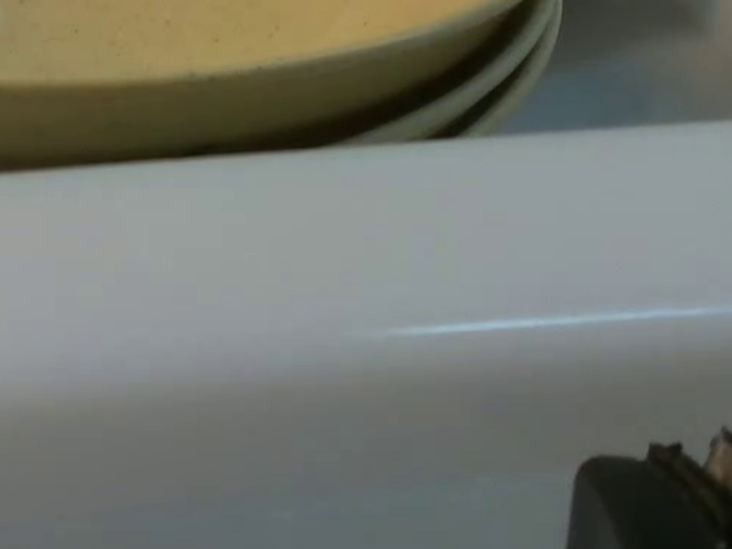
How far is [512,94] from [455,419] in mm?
132

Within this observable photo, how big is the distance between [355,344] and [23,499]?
0.03m

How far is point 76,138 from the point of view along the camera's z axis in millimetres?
192

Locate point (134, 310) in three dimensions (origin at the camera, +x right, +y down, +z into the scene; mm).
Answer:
(-19, 3, 111)

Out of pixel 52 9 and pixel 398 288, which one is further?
pixel 52 9

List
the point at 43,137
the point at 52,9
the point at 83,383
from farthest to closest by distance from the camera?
the point at 52,9 > the point at 43,137 > the point at 83,383

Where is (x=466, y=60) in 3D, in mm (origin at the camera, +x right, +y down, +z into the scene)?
(17, -37, 231)

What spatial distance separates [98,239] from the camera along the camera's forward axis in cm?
11.6

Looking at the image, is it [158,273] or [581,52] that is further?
[581,52]

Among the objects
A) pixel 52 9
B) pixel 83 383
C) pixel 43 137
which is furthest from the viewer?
pixel 52 9

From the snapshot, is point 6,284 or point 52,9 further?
point 52,9

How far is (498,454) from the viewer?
12.1cm

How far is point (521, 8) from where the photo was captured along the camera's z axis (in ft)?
0.81

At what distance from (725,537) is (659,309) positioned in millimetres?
22

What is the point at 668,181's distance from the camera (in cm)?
12.8

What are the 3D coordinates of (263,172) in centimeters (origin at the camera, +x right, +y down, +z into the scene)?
(-0.9, -0.9, 12.4)

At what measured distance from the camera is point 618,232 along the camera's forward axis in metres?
0.12

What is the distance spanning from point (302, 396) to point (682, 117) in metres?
0.31

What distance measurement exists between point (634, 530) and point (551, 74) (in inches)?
12.38

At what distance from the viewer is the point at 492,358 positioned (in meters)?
0.12

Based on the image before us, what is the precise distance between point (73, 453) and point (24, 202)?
0.077ft

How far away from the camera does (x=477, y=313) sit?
0.12m

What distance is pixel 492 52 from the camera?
236 mm
